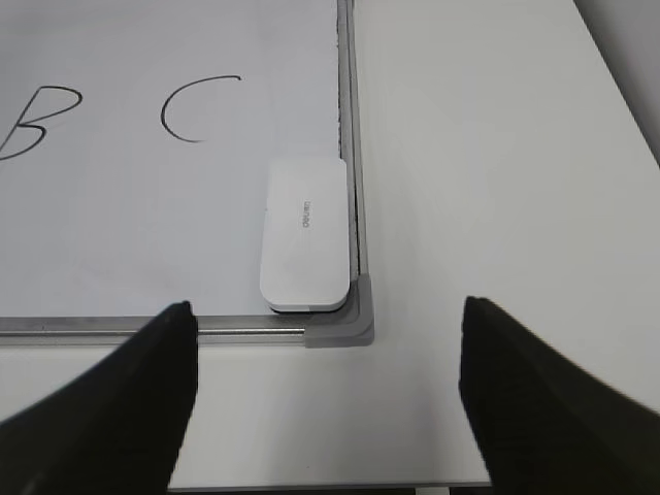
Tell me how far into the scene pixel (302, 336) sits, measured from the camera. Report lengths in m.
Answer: approximately 0.339 m
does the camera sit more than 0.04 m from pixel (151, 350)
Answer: yes
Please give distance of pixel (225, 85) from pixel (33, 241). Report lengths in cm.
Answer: approximately 22.1 cm
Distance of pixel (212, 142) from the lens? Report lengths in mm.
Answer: approximately 450 mm
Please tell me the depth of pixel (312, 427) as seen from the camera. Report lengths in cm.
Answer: approximately 31.3 cm
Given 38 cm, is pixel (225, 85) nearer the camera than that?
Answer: no
